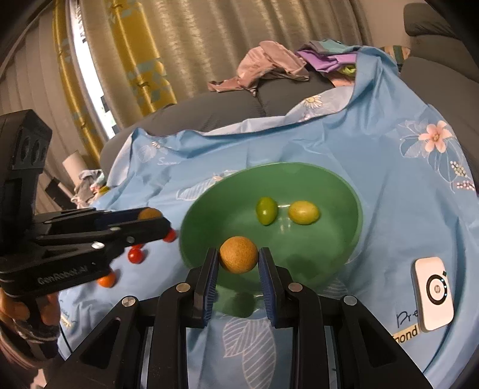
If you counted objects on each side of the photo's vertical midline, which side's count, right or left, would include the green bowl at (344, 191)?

right

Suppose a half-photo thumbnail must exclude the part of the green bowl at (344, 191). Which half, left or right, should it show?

left

